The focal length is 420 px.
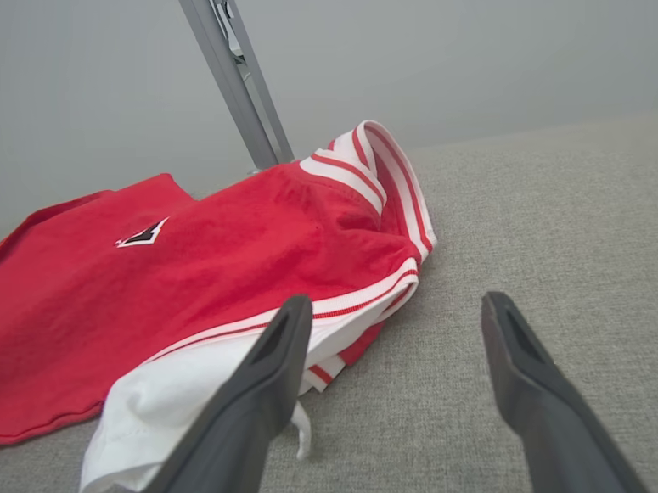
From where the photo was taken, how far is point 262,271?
8.36 inches

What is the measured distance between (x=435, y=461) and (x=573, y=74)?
0.603m

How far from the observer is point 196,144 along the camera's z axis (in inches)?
29.49

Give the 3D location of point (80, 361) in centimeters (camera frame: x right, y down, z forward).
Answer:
(-12.3, 5.7, 22.8)

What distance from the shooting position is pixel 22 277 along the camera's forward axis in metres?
0.336

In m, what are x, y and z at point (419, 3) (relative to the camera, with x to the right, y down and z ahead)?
(0.121, -0.328, 0.542)

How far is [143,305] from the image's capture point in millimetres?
227

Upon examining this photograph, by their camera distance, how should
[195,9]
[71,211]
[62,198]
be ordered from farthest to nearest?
[62,198] → [195,9] → [71,211]

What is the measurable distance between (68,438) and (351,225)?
0.163 m

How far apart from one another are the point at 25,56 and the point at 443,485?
853 millimetres

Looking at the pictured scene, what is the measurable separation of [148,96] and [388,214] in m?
0.614

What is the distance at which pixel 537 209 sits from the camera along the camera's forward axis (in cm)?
24.7

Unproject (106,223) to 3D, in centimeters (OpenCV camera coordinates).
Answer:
(-18.0, -1.9, 36.8)

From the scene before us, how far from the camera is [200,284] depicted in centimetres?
22.2

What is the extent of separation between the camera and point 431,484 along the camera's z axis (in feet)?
0.474

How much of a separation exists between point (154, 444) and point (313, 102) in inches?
23.23

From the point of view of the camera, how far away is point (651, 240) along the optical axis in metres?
0.202

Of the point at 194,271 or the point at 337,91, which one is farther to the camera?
the point at 337,91

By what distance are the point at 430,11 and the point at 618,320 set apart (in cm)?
51.5

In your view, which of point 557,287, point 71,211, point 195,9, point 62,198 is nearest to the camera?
point 557,287

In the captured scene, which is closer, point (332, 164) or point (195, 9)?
point (332, 164)

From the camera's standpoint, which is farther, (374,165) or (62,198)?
(62,198)

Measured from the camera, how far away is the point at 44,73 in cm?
71.7
